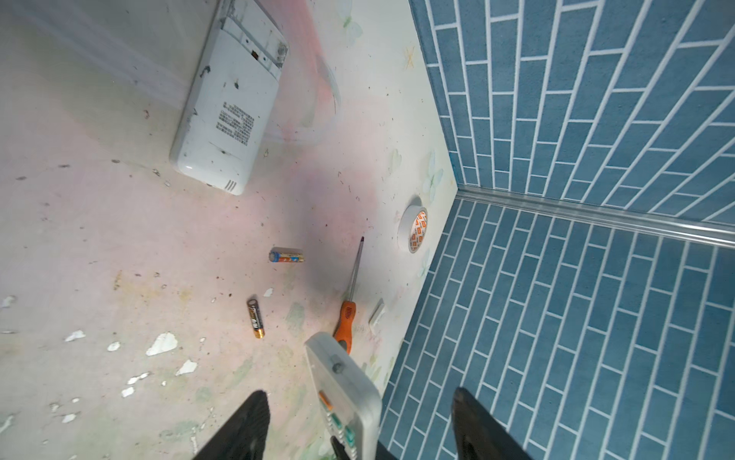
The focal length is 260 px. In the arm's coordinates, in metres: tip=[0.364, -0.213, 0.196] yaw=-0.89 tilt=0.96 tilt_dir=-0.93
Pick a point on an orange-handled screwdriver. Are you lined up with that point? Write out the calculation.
Orange-handled screwdriver: at (345, 320)
Spot straight below the gripper: (145, 253)
Gap right in the picture: about 0.198 m
Gap up in the picture: about -0.197 m
Picture right, in the arm's axes = (cos(yaw), sin(yaw)) = (cos(-0.89), sin(-0.89)) = (0.629, -0.777)
Picture up, in the arm's axes = (-sin(yaw), cos(yaw)) = (0.777, 0.629)
Move = gap right * picture right + gap up * picture up = 0.198 * (0.629, -0.777) + (-0.197) * (0.777, 0.629) = (-0.029, -0.278) m
New position = tip + move = (0.364, -0.213) + (-0.029, -0.278) = (0.335, -0.491) m
Distance to move = sqrt((-0.029)^2 + (-0.278)^2) = 0.280 m
Lined up (within 0.02 m)? 0.280 >= 0.02, so no
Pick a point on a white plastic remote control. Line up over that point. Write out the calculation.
White plastic remote control: at (227, 115)
Spot straight below the gripper: (145, 253)
Gap right in the picture: about 0.072 m
Gap up in the picture: about 0.081 m
Picture right, in the arm's axes = (cos(yaw), sin(yaw)) = (cos(-0.89), sin(-0.89)) = (0.629, -0.777)
Picture up, in the arm's axes = (-sin(yaw), cos(yaw)) = (0.777, 0.629)
Move = gap right * picture right + gap up * picture up = 0.072 * (0.629, -0.777) + 0.081 * (0.777, 0.629) = (0.108, -0.005) m
New position = tip + move = (0.364, -0.213) + (0.108, -0.005) = (0.472, -0.218) m
Distance to move = sqrt(0.108^2 + (-0.005)^2) = 0.108 m
Lined up to begin with (within 0.02 m)? 0.108 >= 0.02, so no
